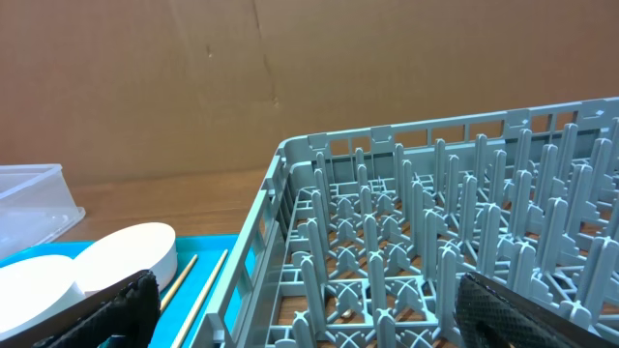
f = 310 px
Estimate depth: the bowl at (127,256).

36.8 cm

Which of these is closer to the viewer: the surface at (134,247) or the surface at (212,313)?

the surface at (212,313)

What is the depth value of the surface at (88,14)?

56.7 cm

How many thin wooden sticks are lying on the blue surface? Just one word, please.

Two

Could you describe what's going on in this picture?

A grey plastic rack with rows of upright prongs stands on a wooden surface in front of a plain brown backdrop. To its left, two white round items and two thin sticks rest on something bright blue, with a translucent container behind them. Dark gripper tips poke in at the bottom of the view.

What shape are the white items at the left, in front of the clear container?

They are round, with curved sides.

